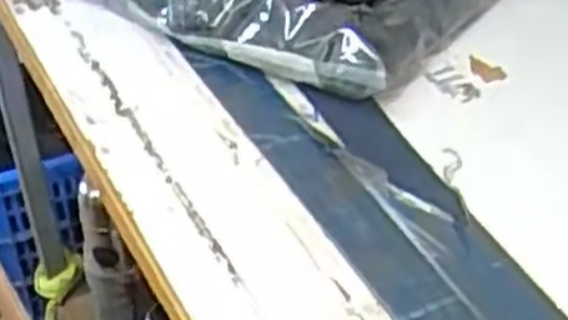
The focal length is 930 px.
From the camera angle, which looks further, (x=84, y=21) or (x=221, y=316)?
(x=84, y=21)

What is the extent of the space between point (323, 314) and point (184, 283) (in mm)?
75

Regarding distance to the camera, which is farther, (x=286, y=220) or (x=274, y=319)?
(x=286, y=220)

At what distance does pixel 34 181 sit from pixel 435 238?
2.395 feet

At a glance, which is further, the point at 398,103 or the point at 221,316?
the point at 398,103

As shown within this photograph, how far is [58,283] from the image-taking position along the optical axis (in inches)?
46.96

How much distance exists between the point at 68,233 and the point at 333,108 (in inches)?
29.77

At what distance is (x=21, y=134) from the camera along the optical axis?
1060 mm

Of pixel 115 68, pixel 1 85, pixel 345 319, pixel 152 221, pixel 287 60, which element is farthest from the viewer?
pixel 1 85

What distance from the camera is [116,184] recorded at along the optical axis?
21.52 inches

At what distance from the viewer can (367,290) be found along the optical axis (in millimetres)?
485

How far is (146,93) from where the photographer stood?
634 mm

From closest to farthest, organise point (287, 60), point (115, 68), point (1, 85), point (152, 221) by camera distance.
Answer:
point (152, 221)
point (287, 60)
point (115, 68)
point (1, 85)

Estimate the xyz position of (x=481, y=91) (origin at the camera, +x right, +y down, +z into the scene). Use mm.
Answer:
(131, -45, 613)

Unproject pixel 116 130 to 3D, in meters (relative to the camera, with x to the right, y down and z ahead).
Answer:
(-0.106, -0.019, 0.591)

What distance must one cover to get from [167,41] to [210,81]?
44 millimetres

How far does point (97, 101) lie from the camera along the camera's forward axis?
611 millimetres

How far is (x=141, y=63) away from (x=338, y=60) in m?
0.156

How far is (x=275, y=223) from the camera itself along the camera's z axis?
529 mm

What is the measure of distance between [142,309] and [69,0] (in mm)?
478

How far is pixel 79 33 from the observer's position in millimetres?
687

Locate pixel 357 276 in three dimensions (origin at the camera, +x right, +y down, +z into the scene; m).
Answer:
(0.039, 0.061, 0.496)

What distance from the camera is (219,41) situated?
60.9cm
